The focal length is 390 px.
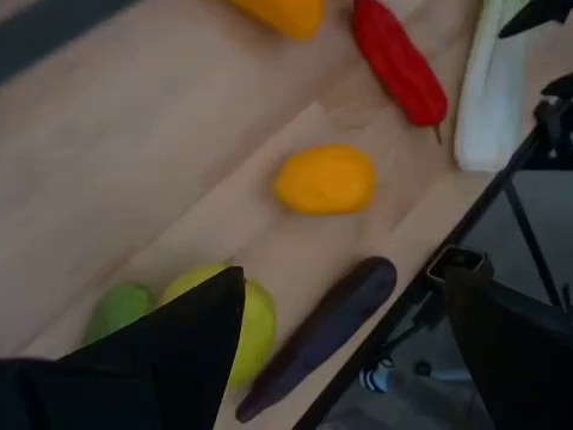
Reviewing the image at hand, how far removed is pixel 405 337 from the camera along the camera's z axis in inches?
13.83

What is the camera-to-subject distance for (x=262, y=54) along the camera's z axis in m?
0.29

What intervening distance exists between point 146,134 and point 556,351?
250mm

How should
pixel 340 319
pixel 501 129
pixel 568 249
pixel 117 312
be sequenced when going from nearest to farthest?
pixel 117 312, pixel 340 319, pixel 501 129, pixel 568 249

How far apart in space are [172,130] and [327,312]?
0.18 metres

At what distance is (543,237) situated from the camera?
76.93 inches

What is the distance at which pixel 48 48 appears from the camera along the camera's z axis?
0.23 meters

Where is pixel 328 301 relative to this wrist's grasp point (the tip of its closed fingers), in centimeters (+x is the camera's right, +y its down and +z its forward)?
(1.7, 5.2, 21.0)

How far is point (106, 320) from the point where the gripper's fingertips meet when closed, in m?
0.18

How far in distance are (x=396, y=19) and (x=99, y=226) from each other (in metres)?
0.28

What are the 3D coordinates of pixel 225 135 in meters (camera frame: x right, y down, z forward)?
(-0.043, -0.057, 0.280)

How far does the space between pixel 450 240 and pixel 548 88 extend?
18.3 centimetres

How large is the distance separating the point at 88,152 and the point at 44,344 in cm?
11.9

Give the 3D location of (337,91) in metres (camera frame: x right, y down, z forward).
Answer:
(0.043, -0.102, 0.319)

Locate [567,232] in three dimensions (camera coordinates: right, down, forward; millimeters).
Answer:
(1594, 98, 2063)

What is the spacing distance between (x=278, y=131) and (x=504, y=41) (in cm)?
29.1

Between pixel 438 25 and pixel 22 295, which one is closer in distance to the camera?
pixel 22 295

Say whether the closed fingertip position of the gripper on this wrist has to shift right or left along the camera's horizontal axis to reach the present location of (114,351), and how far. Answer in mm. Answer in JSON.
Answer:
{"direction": "left", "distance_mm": 45}

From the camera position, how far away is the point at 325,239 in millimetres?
326

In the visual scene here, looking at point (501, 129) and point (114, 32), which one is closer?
point (114, 32)

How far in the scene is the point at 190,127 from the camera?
0.27 m

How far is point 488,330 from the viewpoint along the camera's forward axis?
0.266ft

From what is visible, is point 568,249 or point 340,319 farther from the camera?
point 568,249

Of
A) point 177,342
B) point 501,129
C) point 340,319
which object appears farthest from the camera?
point 501,129

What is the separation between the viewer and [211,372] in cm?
8.2

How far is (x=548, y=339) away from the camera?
63 mm

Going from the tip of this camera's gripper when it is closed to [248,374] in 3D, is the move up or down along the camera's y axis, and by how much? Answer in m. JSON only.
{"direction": "down", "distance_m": 0.078}
